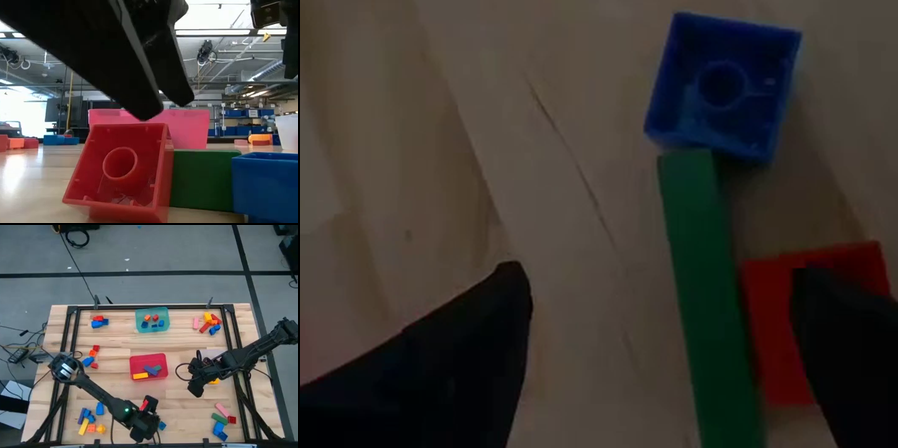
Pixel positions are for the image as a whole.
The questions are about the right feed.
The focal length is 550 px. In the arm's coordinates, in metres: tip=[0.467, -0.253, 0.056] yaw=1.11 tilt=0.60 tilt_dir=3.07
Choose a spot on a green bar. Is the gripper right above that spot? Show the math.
Green bar: at (713, 313)
Where the gripper would land: (684, 296)
Gap right in the image ≈ 0.006 m
Gap up in the image ≈ -0.004 m
Image right, in the arm's axes = (cos(yaw), sin(yaw)) = (cos(1.11), sin(1.11)) = (0.445, 0.896)
Image up, in the arm's axes = (-sin(yaw), cos(yaw)) = (-0.896, 0.445)
Move = gap right × image right + gap up × image up = 0.006 × (0.445, 0.896) + (-0.004) × (-0.896, 0.445) = (0.006, 0.004) m
New position = tip + move = (0.467, -0.253) + (0.006, 0.004) = (0.473, -0.249) m
Distance to move = √(0.006² + 0.004²) = 0.007 m
Lined up (within 0.02 m)? 0.007 < 0.02, so yes
